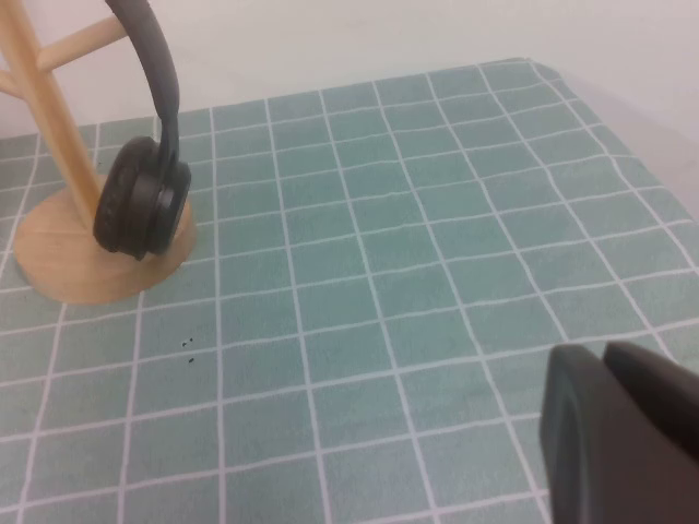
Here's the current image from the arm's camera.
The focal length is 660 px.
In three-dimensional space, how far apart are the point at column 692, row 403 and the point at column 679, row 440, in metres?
0.007 metres
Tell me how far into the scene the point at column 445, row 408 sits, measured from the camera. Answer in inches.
12.2 inches
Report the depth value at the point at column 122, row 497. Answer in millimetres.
286 millimetres
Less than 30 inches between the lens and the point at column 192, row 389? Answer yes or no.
yes
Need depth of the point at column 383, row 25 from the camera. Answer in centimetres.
52.7 centimetres
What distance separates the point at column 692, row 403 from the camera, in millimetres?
90 millimetres
